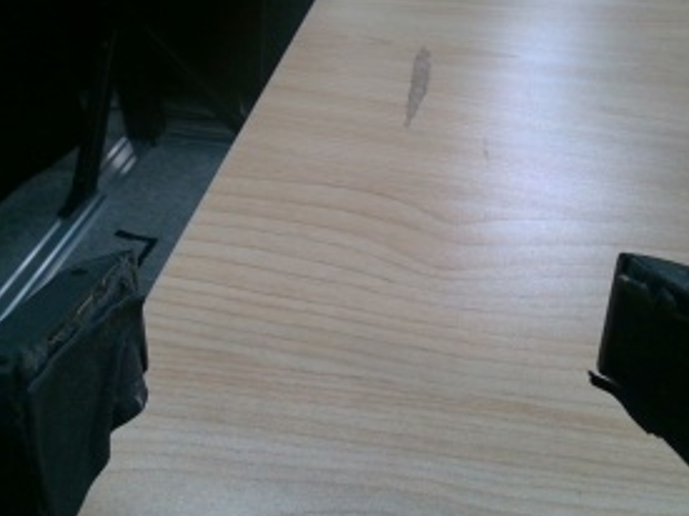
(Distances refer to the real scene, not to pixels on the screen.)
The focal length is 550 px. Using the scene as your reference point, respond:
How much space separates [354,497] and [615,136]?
215mm

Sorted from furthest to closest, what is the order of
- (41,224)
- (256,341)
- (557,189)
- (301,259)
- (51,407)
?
(41,224) > (557,189) > (301,259) > (256,341) > (51,407)

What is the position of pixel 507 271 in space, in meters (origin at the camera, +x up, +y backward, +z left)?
(-0.005, -0.183, -0.054)

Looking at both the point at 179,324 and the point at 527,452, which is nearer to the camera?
the point at 527,452

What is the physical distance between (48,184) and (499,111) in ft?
4.045

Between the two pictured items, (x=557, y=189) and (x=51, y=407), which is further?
(x=557, y=189)

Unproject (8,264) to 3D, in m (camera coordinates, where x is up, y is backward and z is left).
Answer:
(-0.012, -1.045, 0.667)

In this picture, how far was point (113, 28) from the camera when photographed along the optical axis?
1.180 meters

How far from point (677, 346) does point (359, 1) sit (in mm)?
350

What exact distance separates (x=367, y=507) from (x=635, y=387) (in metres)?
0.062

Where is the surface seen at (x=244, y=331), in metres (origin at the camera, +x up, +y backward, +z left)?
(-0.021, -0.155, 0.029)

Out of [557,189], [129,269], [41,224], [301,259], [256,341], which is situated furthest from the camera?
[41,224]

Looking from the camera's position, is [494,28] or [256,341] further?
[494,28]

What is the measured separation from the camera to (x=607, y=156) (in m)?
0.245

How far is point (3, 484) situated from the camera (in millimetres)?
64

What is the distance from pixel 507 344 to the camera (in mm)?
160

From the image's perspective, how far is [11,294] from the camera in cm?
98.9

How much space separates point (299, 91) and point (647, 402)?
220mm

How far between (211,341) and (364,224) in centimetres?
7.3

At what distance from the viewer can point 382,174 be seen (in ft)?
0.724

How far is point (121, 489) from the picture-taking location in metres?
0.118

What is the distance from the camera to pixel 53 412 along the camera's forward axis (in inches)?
2.62

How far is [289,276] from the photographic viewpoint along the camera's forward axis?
173mm
